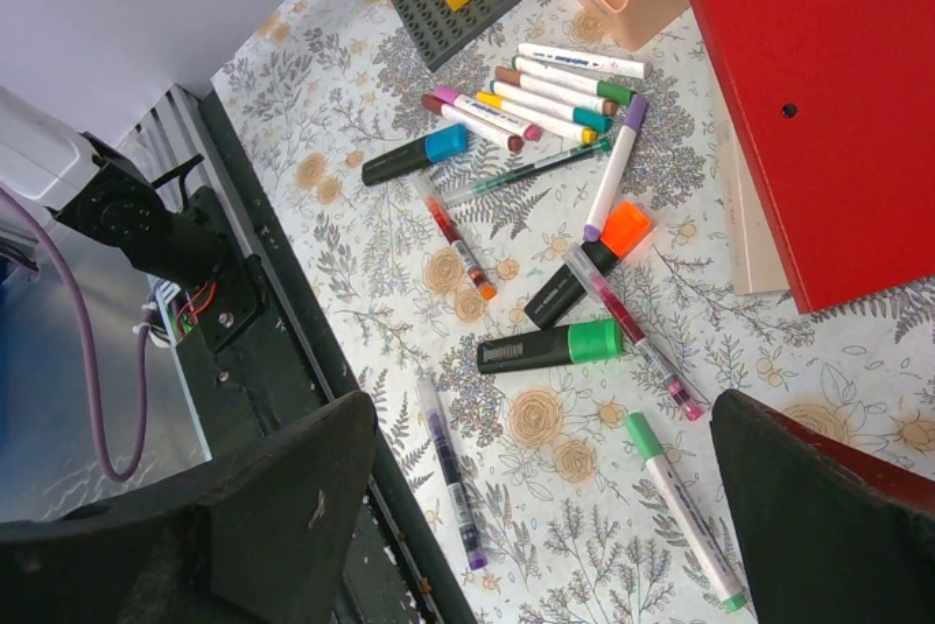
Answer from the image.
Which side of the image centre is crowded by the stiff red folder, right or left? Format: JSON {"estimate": "right"}
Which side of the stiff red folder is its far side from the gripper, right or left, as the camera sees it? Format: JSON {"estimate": "right"}
